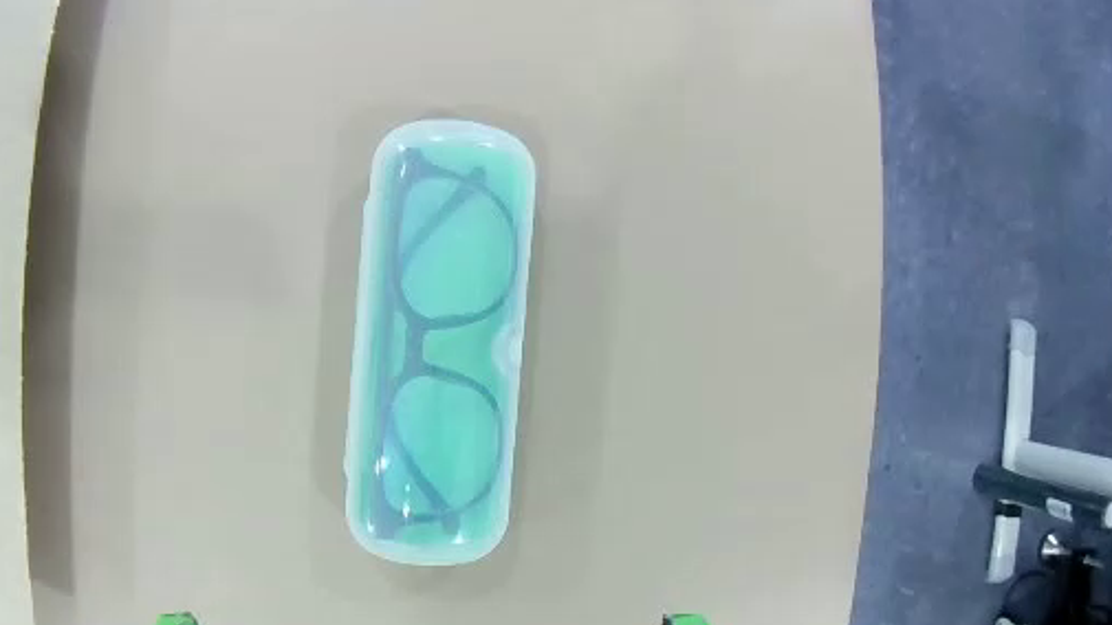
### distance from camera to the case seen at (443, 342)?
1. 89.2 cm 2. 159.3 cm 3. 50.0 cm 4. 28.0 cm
4.

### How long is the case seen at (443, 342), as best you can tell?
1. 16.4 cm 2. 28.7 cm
1.

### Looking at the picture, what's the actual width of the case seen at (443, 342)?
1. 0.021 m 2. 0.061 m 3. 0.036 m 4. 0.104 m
2.

